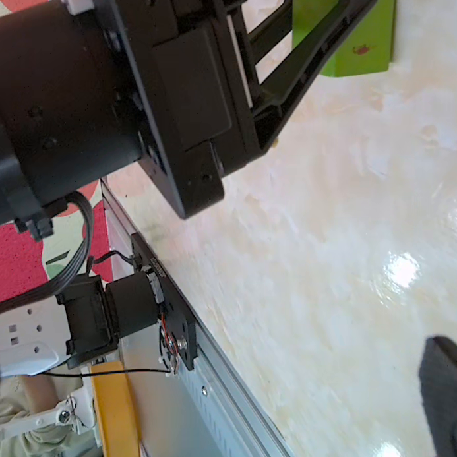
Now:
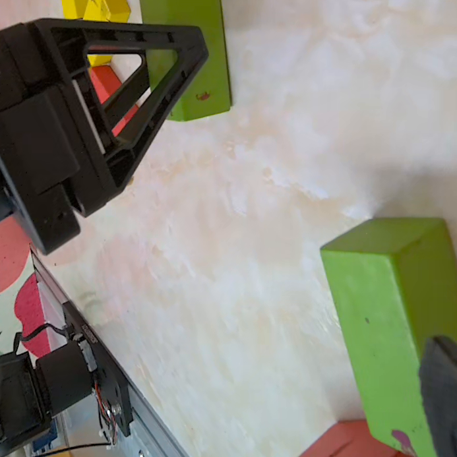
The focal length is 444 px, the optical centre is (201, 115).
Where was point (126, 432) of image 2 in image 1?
[189, 366]
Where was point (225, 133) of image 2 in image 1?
[370, 79]
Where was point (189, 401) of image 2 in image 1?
[270, 356]
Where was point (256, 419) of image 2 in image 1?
[358, 393]
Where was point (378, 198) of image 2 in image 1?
out of view
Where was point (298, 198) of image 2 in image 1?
out of view
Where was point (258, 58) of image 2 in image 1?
out of view
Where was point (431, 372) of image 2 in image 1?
on the gripper
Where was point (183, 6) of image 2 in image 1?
out of view
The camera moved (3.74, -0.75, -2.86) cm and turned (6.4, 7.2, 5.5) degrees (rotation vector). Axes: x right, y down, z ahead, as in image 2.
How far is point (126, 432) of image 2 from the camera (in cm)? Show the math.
Match in image 1: (189, 366)
Lens distortion: small, but non-square pixels can throw off triangulation
Estimated depth ≈ 48.5 cm
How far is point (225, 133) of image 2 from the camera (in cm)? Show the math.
Match in image 1: (370, 79)
Lens distortion: small
Corrected for the turn = (370, 79) rotated by (-6.4, -7.2, -5.5) degrees = (306, 116)
Disparity in x = 306 − 225 = 81 px
Pixels from centre = 306 − 201 = 105 px
Depth = (focal length × move right − pixels from centre × move ahead) / disparity = (444 × 3.74 − 105 × (-2.86)) / 81 = (1660.56 − (-300.3)) / 81 = 1960.86 / 81 = 24.2 cm
